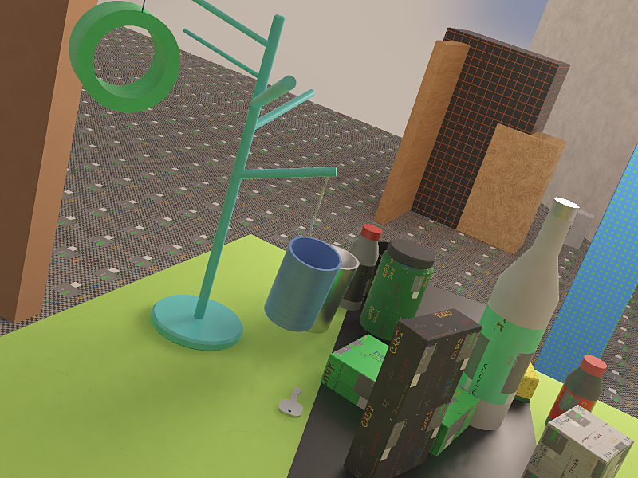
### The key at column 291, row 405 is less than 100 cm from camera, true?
Yes

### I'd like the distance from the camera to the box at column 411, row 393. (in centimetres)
73.1 cm

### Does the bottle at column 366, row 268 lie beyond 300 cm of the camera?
No

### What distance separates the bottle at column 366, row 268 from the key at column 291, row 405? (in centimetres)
31.7 cm

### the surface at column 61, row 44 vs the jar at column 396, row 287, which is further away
The surface at column 61, row 44

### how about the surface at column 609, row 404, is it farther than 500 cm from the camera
No

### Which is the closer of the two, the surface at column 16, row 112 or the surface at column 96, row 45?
The surface at column 96, row 45

